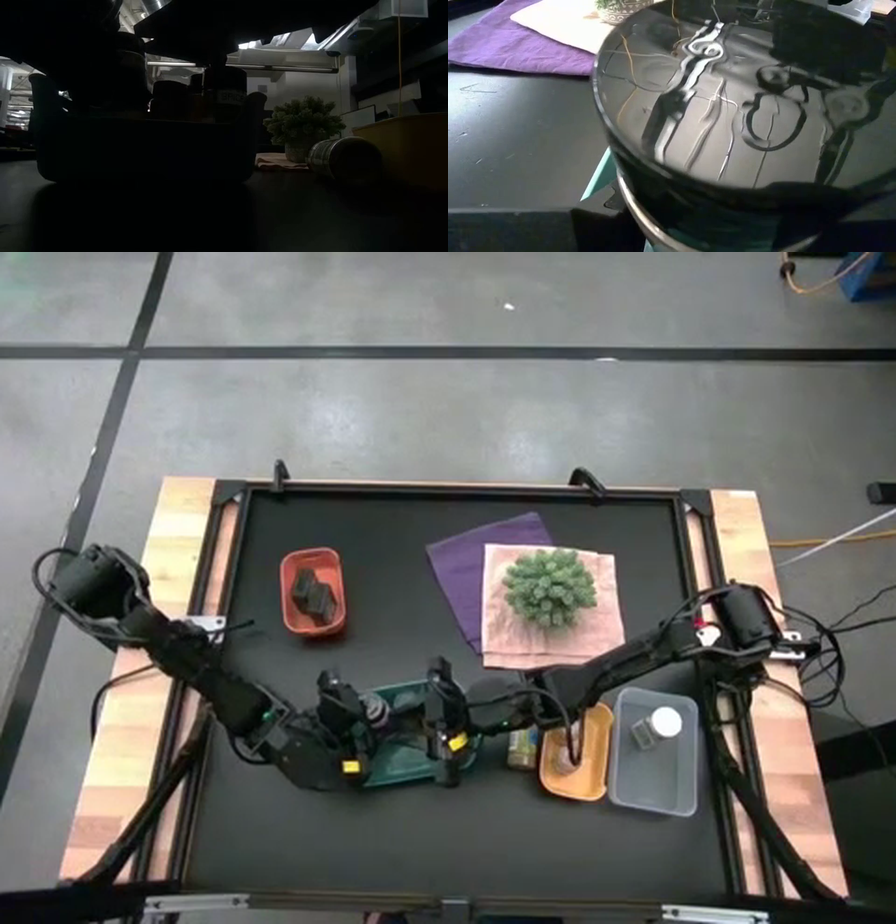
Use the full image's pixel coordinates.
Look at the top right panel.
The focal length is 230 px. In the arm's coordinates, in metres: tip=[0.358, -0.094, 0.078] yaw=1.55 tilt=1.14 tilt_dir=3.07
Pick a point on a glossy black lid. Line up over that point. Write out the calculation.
Glossy black lid: at (728, 105)
Going straight down, the gripper lands at: (694, 168)
Offset right in the picture ≈ 0.003 m
Offset up in the picture ≈ -0.006 m (as if seen from straight overhead; perspective puts the point's pixel above the landing spot)
Picture right, in the arm's axes = (cos(yaw), sin(yaw)) = (cos(1.55), sin(1.55)) = (0.021, 1.000)
Picture up, in the arm's axes = (-sin(yaw), cos(yaw)) = (-1.000, 0.021)
Move = offset right × picture right + offset up × picture up = 0.003 × (0.021, 1.000) + (-0.006) × (-1.000, 0.021) = (0.006, 0.003) m
New position = tip + move = (0.358, -0.094) + (0.006, 0.003) = (0.364, -0.091) m
Distance to move = √(0.006² + 0.003²) = 0.007 m
Lined up before moving (within 0.02 m)? 0.007 < 0.02, so yes
